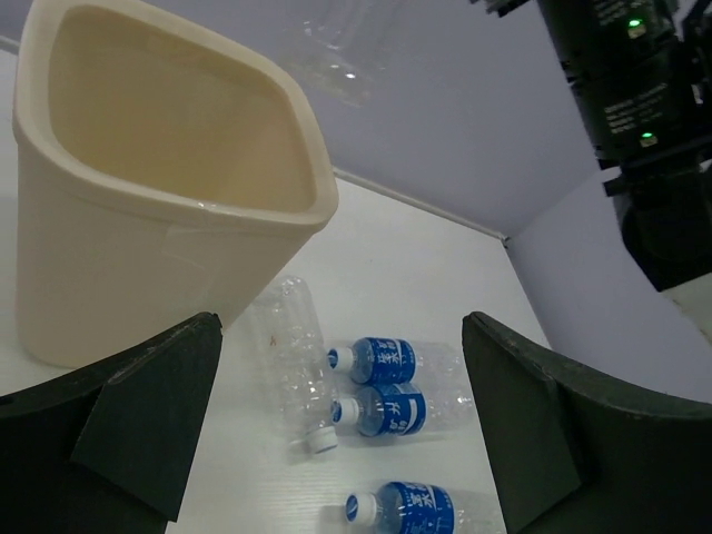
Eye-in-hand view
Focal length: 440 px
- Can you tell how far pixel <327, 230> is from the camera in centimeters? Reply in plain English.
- 73.0 centimetres from the camera.
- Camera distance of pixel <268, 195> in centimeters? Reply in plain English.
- Roughly 39.8 centimetres from the viewpoint.
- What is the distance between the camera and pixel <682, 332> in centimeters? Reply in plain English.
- Depth: 79.1 centimetres.
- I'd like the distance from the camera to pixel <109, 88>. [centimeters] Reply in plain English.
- Approximately 35.2 centimetres.
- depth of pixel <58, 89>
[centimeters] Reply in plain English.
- Pixel <58, 89> sits about 28.8 centimetres away.
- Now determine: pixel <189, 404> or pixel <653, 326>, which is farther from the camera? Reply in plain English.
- Looks like pixel <653, 326>.
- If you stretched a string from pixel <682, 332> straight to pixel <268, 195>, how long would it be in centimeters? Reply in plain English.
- Just about 80.3 centimetres.
